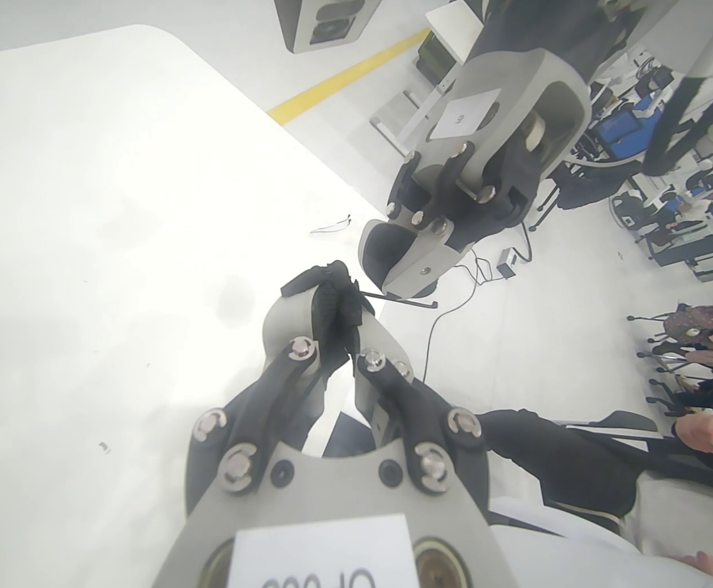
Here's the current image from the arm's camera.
Query: Tell me the distance from the viewpoint to point [273, 155]. (in inches)
Result: 17.4 inches.
Query: Which is nearer to the camera, would you say: point [58, 292] or point [549, 548]?
Result: Point [58, 292].
Query: Where along the depth axis is point [632, 344], counting from the camera in inches?
Result: 120.4 inches.
Query: Give me the range from the camera to point [450, 280]. (in inches)
Result: 67.9 inches.
Query: Say the depth of point [192, 167]. (in inches)
Result: 14.1 inches.
